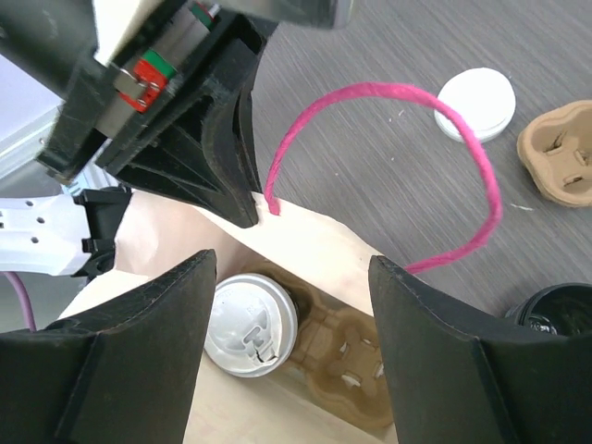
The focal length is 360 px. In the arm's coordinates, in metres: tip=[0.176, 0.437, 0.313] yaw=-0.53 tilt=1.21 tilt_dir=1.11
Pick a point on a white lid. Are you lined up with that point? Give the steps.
White lid: pixel (253, 319)
Spot straight below the gripper: (335, 315)
Gap right in the picture: about -0.065 m
Gap up in the picture: about -0.010 m
Picture right, in the arm's axes = (cos(yaw), sin(yaw)) = (cos(-0.53), sin(-0.53)) = (0.863, -0.506)
Picture up, in the arm's axes = (-sin(yaw), cos(yaw)) = (0.506, 0.863)
Move = gap right * picture right + gap up * picture up = -0.065 * (0.863, -0.506) + (-0.010) * (0.506, 0.863) = (-0.061, 0.024) m
New position = tip + move = (0.176, 0.437) + (-0.061, 0.024) = (0.115, 0.461) m
Length of the move = sqrt((-0.061)^2 + 0.024^2) = 0.066 m
Lined up (within 0.02 m)? 0.066 >= 0.02, so no
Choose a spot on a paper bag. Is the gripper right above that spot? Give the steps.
Paper bag: pixel (161, 231)
Spot straight below the gripper: (335, 315)
Gap right in the picture: about -0.089 m
Gap up in the picture: about 0.033 m
Picture right, in the arm's axes = (cos(yaw), sin(yaw)) = (cos(-0.53), sin(-0.53)) = (0.863, -0.506)
Picture up, in the arm's axes = (-sin(yaw), cos(yaw)) = (0.506, 0.863)
Move = gap right * picture right + gap up * picture up = -0.089 * (0.863, -0.506) + 0.033 * (0.506, 0.863) = (-0.060, 0.074) m
New position = tip + move = (0.176, 0.437) + (-0.060, 0.074) = (0.116, 0.511) m
Length of the move = sqrt((-0.060)^2 + 0.074^2) = 0.095 m
Lined up (within 0.02 m)? 0.095 >= 0.02, so no
